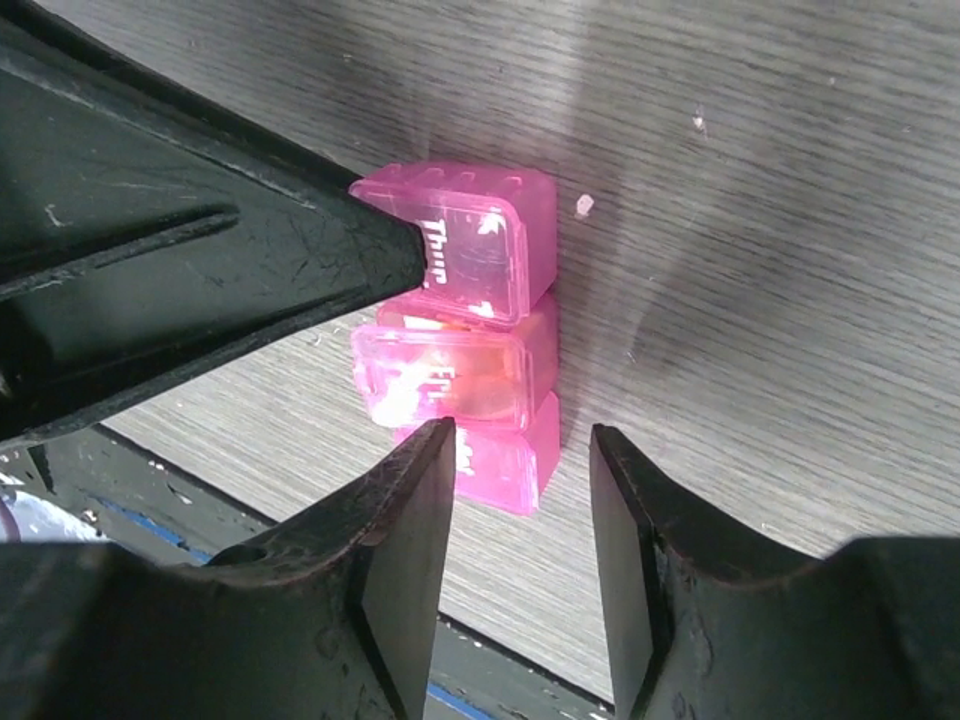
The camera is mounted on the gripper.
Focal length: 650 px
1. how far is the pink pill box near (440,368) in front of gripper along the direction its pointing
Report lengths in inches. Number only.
0.3
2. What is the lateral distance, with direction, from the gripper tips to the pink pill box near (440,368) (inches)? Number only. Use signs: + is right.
-0.7
